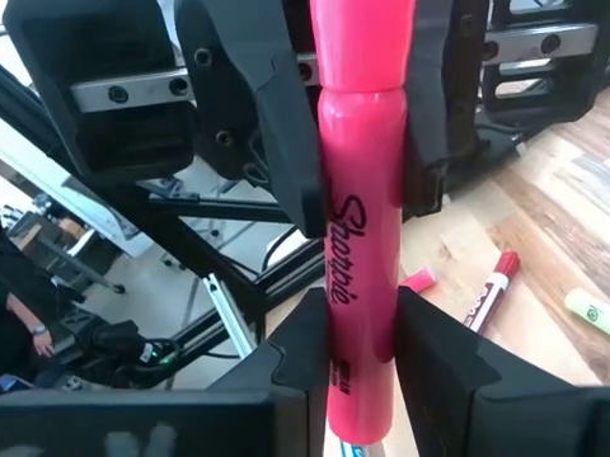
### For this image, determine the depth of point (538, 119).
6.0 inches

### What's the depth of point (512, 356) in this frame?
2.6 inches

### point (398, 366) vs point (239, 334), which is further away
point (239, 334)

### point (370, 130) vs point (153, 52), which is further away
point (153, 52)

